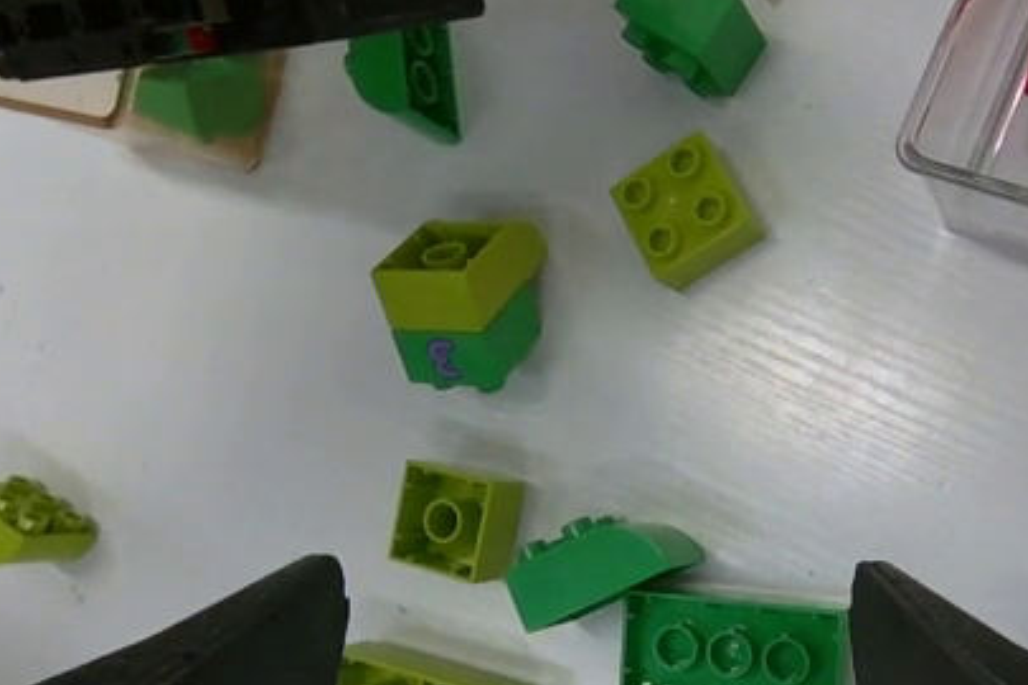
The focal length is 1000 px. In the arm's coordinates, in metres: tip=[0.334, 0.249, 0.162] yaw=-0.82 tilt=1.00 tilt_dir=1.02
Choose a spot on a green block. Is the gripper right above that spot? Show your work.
Green block: pixel (689, 21)
Where the gripper would land: (813, 556)
Error right in the image ~ -0.023 m
Error up in the image ~ 0.144 m
Image right, in the arm's axes = (cos(yaw), sin(yaw)) = (cos(-0.82), sin(-0.82)) = (0.682, -0.731)
Image up, in the arm's axes = (-sin(yaw), cos(yaw)) = (0.731, 0.682)
Move = error right * image right + error up * image up = -0.023 * (0.682, -0.731) + 0.144 * (0.731, 0.682) = (0.090, 0.115) m
Goal = tip + move = (0.334, 0.249) + (0.090, 0.115) = (0.424, 0.364) m
Length of the move = sqrt(0.090**2 + 0.115**2) = 0.146 m
Lined up (within 0.02 m)? 0.146 >= 0.02, so no
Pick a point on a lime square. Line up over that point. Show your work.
Lime square: pixel (686, 206)
Where the gripper would land: (813, 556)
Error right in the image ~ -0.030 m
Error up in the image ~ 0.097 m
Image right, in the arm's axes = (cos(yaw), sin(yaw)) = (cos(-0.82), sin(-0.82)) = (0.682, -0.731)
Image up, in the arm's axes = (-sin(yaw), cos(yaw)) = (0.731, 0.682)
Move = error right * image right + error up * image up = -0.030 * (0.682, -0.731) + 0.097 * (0.731, 0.682) = (0.050, 0.088) m
Goal = tip + move = (0.334, 0.249) + (0.050, 0.088) = (0.384, 0.337) m
Length of the move = sqrt(0.050**2 + 0.088**2) = 0.101 m
Lined up to begin with (within 0.02 m)? 0.101 >= 0.02, so no
